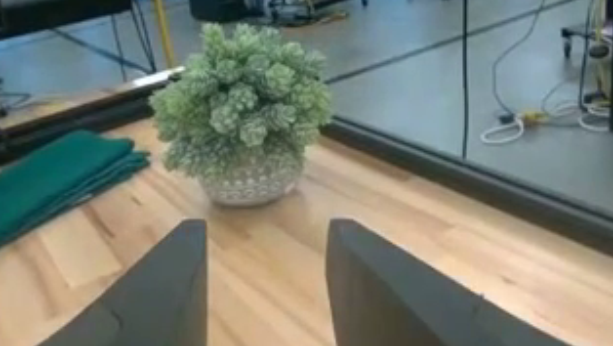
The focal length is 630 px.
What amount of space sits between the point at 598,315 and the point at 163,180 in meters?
0.379

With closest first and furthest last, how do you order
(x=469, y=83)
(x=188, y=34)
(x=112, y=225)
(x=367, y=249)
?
(x=367, y=249)
(x=112, y=225)
(x=469, y=83)
(x=188, y=34)

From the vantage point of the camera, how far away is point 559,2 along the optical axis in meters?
4.179

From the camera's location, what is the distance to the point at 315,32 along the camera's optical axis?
4.366 meters

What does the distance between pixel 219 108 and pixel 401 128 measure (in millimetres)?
2401

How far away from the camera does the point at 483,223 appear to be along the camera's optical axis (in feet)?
1.593

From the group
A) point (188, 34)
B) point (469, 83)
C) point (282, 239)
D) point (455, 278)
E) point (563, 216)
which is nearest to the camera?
point (455, 278)

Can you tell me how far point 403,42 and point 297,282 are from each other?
11.858 feet

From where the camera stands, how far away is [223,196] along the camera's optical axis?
0.519 m

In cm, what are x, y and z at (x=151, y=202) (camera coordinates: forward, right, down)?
(57.0, -14.2, 2.7)

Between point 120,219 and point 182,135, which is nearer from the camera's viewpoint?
point 182,135

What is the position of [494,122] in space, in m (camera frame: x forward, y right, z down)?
(2.807, 0.781, -0.220)

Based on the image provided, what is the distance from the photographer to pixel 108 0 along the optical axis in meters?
0.965

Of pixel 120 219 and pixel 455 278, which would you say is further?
pixel 120 219

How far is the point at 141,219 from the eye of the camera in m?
0.541

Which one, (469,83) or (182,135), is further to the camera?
(469,83)

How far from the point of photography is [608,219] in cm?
44.5

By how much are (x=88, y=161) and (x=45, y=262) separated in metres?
0.165

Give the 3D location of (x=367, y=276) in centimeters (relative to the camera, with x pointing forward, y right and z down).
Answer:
(8.7, 0.8, 1.4)

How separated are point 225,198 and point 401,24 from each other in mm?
3952

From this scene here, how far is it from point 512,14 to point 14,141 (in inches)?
155.66

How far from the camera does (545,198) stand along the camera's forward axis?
47.6 centimetres

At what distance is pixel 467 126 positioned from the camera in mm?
2783
